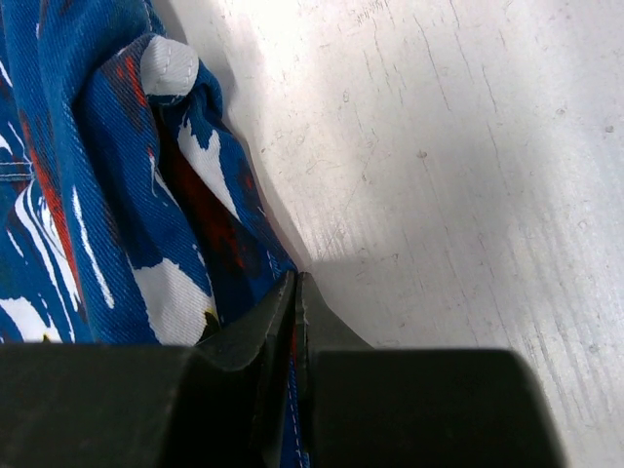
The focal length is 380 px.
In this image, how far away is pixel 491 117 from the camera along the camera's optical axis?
121 mm

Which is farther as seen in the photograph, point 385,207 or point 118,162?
point 385,207

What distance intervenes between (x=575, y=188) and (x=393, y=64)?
0.070 metres

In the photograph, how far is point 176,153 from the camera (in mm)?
144

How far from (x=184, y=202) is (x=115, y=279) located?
1.82 inches

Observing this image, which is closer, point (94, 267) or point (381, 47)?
point (94, 267)

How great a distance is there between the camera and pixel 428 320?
0.440ft

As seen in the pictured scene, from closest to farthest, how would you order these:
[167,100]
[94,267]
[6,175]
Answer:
[94,267]
[167,100]
[6,175]

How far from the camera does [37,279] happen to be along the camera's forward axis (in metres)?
0.188

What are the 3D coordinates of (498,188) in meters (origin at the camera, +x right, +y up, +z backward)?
(0.060, 0.016, -0.122)

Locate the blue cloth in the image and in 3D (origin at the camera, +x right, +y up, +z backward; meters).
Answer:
(98, 195), at (-0.061, 0.013, -0.109)

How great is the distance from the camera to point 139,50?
115 millimetres

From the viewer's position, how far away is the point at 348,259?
0.468 ft

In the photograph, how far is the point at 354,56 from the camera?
135 mm

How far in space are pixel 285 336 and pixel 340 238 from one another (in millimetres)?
65

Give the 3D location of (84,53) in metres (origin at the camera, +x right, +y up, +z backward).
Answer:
(-0.067, 0.055, -0.111)

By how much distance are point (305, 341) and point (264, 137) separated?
94 mm

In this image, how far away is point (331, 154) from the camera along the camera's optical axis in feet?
0.463
